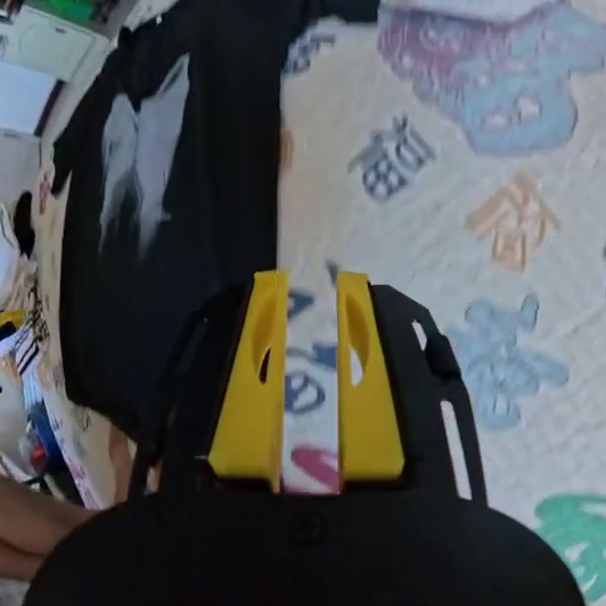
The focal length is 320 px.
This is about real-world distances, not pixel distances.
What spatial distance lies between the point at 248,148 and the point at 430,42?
17.3cm

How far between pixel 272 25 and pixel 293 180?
173mm

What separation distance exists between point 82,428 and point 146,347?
369 mm

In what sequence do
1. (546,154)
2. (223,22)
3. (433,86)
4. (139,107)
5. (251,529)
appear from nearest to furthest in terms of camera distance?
(251,529) → (546,154) → (433,86) → (223,22) → (139,107)

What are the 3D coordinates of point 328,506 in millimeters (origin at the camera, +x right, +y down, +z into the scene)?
(4, 36, 50)

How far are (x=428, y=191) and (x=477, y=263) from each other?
55 mm

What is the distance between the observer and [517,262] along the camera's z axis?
0.539 feet

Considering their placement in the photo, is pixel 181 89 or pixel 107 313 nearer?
pixel 181 89

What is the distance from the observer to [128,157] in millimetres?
370

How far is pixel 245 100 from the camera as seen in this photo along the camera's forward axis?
259mm

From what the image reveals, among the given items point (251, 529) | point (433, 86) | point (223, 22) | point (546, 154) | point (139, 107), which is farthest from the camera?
point (139, 107)

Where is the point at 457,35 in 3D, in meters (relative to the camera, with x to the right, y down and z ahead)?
(0.111, -0.192, 0.166)

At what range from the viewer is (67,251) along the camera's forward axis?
473 millimetres

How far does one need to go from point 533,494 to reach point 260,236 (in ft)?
0.92

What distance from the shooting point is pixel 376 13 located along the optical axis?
0.637 feet

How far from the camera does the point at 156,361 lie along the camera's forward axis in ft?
1.11

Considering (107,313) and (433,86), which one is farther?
(107,313)

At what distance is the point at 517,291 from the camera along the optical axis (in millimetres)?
165

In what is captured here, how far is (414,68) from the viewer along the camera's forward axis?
0.18m

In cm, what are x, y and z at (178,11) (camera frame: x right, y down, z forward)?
(-17.9, -40.0, 31.4)

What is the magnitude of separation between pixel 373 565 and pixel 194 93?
1.289 feet

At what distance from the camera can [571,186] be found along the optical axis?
0.468ft
